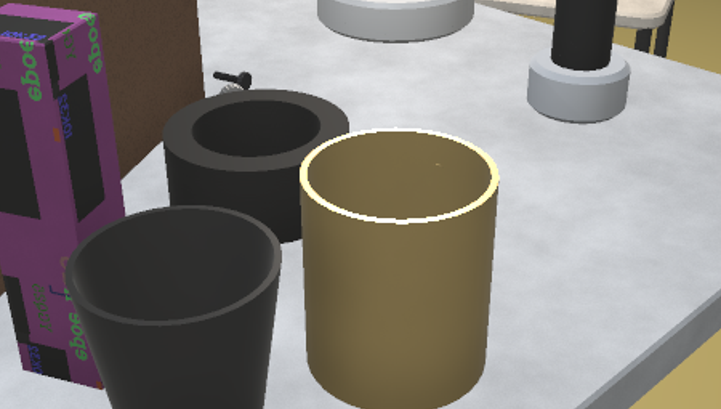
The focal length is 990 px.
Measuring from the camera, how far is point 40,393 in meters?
0.449

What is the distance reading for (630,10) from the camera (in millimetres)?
1828

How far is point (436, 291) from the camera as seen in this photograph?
1.337ft

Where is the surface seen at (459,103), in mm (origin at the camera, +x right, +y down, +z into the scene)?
(71, -73, 719)

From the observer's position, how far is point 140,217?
41.6cm

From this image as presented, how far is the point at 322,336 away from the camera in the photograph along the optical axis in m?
0.436

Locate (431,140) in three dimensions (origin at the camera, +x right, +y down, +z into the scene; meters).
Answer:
(0.033, -0.030, 0.457)

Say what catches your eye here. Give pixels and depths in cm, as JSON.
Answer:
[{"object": "cup", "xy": [189, 364], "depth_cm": 36.5}, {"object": "box", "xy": [42, 166], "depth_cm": 39.5}, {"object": "mug", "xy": [398, 276], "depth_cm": 40.1}]

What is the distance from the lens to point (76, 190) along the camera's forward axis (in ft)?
1.317

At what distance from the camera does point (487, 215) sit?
0.410 m

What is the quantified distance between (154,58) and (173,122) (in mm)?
78

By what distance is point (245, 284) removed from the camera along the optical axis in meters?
0.423

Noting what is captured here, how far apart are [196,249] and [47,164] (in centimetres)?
7.4
